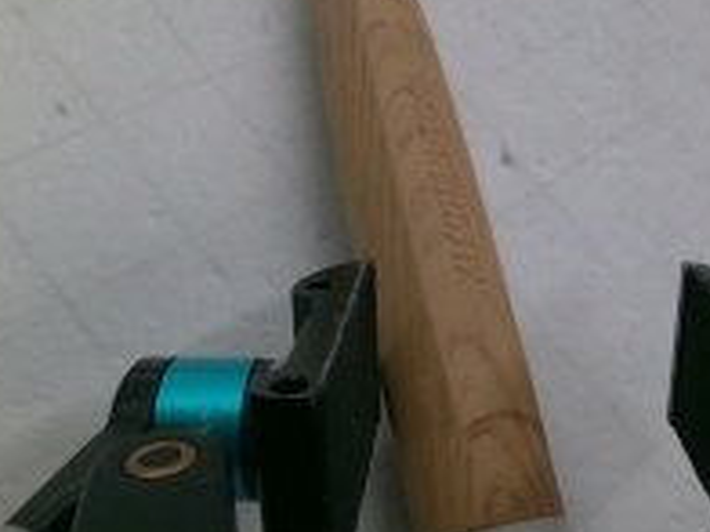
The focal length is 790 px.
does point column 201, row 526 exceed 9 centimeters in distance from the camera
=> No
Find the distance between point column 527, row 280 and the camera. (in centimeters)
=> 13.4 centimeters
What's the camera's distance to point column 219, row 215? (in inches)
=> 4.9 inches
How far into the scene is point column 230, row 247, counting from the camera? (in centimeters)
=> 12.3 centimeters
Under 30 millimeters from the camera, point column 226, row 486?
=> No
